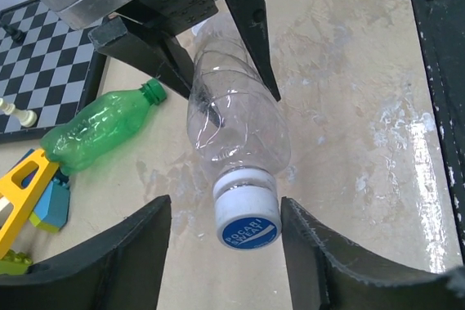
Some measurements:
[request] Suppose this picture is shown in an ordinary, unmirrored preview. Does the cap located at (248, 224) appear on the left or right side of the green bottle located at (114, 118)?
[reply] Right
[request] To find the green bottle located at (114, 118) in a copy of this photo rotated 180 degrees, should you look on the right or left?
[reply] Right
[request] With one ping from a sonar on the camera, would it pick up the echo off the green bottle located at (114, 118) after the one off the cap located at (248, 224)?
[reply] Yes
